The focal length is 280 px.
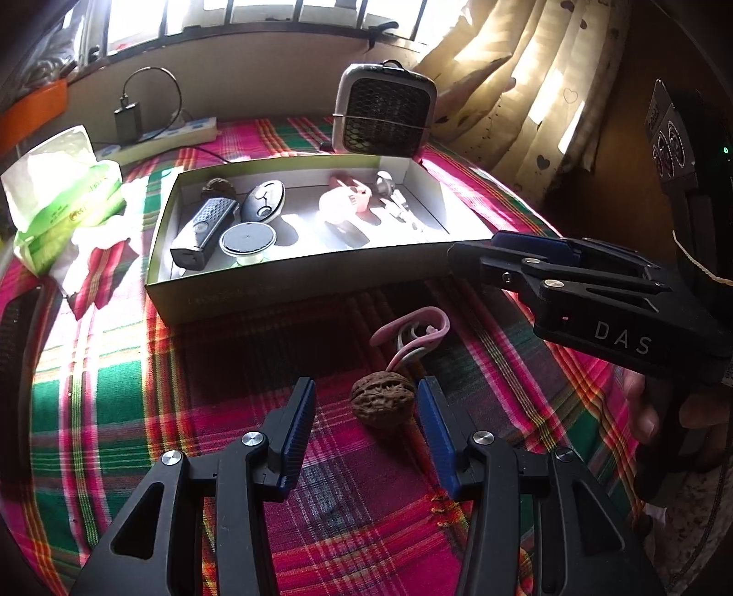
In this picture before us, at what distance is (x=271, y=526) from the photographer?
9.2 centimetres

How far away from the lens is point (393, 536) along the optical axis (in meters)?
0.099

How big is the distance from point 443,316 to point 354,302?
56 millimetres

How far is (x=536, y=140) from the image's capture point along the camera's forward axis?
2.093 ft

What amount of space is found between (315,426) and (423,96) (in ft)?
1.120

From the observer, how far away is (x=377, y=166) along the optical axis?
0.270 m

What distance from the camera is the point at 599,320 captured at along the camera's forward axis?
0.064 meters

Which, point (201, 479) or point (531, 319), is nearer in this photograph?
point (201, 479)

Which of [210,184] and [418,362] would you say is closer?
[418,362]

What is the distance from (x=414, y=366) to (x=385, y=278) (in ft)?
0.204

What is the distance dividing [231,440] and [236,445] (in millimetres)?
54

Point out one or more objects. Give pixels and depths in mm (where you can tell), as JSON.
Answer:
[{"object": "tissue pack", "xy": [69, 193]}, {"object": "small grey fan", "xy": [385, 110], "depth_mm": 266}, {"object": "brown walnut", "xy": [384, 404], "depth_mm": 118}, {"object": "charger", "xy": [128, 123]}, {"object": "open box", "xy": [257, 294], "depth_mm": 149}]

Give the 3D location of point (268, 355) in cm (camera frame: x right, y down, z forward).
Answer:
(-5.3, 2.3, 14.6)

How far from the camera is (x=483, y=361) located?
172 millimetres

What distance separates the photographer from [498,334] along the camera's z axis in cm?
18.8

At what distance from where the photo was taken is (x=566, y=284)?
7.7 cm

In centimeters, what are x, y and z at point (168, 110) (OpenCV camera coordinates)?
(-39.8, -40.6, 35.4)

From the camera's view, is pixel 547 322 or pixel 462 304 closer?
pixel 547 322
